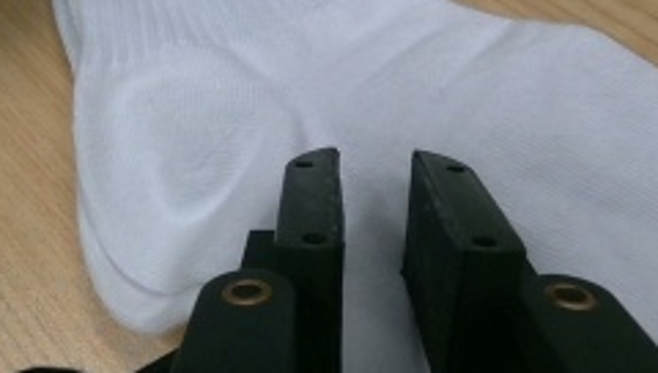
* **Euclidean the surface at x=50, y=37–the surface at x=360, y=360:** 11.8 cm
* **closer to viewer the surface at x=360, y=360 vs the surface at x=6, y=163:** the surface at x=360, y=360
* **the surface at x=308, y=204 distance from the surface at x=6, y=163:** 8.8 cm
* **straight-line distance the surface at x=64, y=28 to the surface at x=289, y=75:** 6.3 cm
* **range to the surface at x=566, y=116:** 12.8 cm
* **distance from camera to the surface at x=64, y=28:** 15.1 cm
